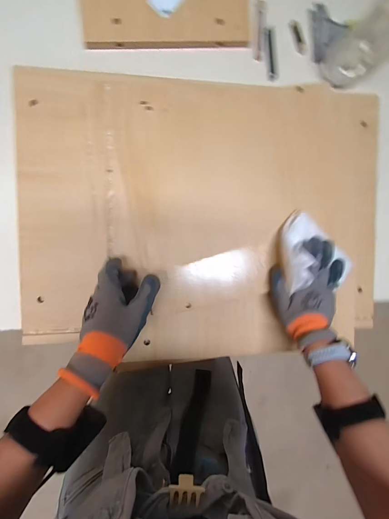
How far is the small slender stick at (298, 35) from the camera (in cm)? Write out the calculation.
Endpoints: (292, 20), (303, 54)
Physical size ~ 7.1 cm
Size in pixels = sqrt((303 - 292)**2 + (54 - 20)**2) = 36 px
Focal length ~ 260 px
Distance from the camera = focal length * physical size / size in pixels = 260 * 7.1 / 36 = 51.3 cm
